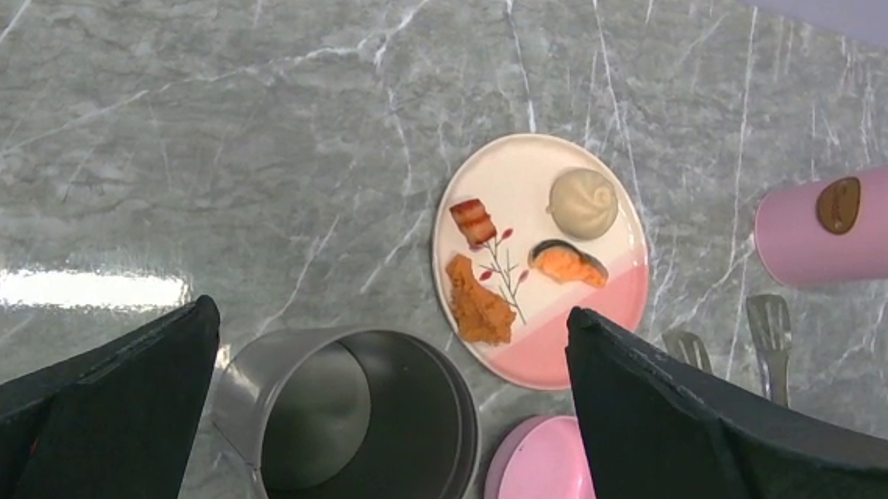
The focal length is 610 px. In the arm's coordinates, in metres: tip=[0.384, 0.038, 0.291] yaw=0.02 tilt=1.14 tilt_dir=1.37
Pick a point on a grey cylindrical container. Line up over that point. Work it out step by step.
Grey cylindrical container: at (351, 424)
Spot straight below the gripper: (229, 351)
Offset right in the picture ≈ 0.084 m
Offset up in the picture ≈ -0.048 m
Picture right, in the arm's axes = (cos(yaw), sin(yaw)) = (cos(0.02), sin(0.02)) = (1.000, 0.020)
Picture up, in the arm's axes = (-sin(yaw), cos(yaw)) = (-0.020, 1.000)
Move = offset right × picture right + offset up × picture up = 0.084 × (1.000, 0.020) + (-0.048) × (-0.020, 1.000) = (0.085, -0.046) m
Target = tip + move = (0.384, 0.038) + (0.085, -0.046) = (0.469, -0.008) m
Distance to move = √(0.085² + (-0.046)²) = 0.097 m
Lined up before the move (within 0.02 m)? 0.097 ≥ 0.02, so no
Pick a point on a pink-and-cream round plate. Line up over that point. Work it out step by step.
Pink-and-cream round plate: at (507, 175)
Spot straight below the gripper: (229, 351)
Offset right in the picture ≈ 0.208 m
Offset up in the picture ≈ 0.146 m
Picture right, in the arm's axes = (cos(yaw), sin(yaw)) = (cos(0.02), sin(0.02)) = (1.000, 0.020)
Picture up, in the arm's axes = (-sin(yaw), cos(yaw)) = (-0.020, 1.000)
Move = offset right × picture right + offset up × picture up = 0.208 × (1.000, 0.020) + 0.146 × (-0.020, 1.000) = (0.205, 0.150) m
Target = tip + move = (0.384, 0.038) + (0.205, 0.150) = (0.589, 0.188) m
Distance to move = √(0.205² + 0.150²) = 0.254 m
Lined up before the move (within 0.02 m)? 0.254 ≥ 0.02, so no
